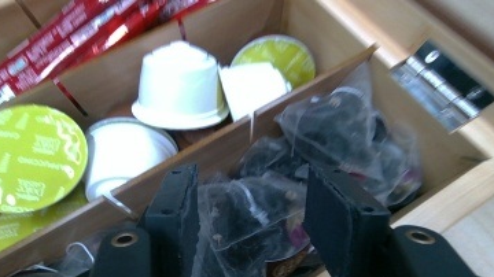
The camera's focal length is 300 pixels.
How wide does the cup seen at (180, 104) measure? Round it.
0.04 m
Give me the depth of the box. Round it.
0.15 m
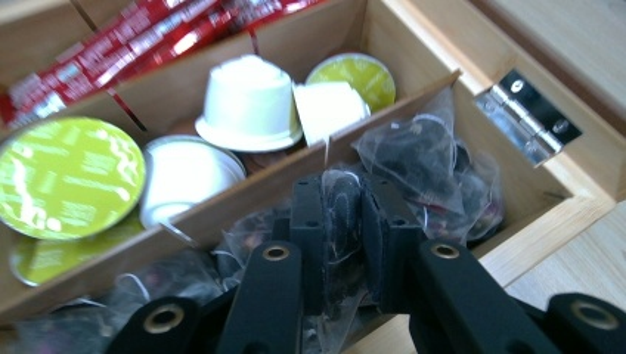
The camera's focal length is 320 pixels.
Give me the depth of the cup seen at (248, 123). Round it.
0.14 m
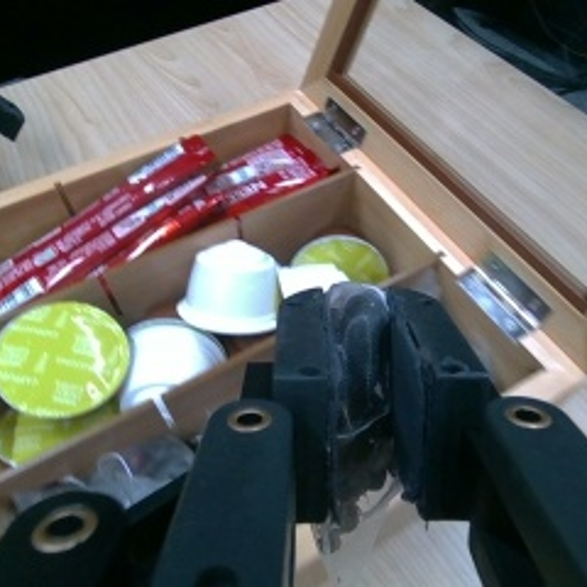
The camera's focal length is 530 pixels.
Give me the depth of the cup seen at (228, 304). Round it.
0.24 m
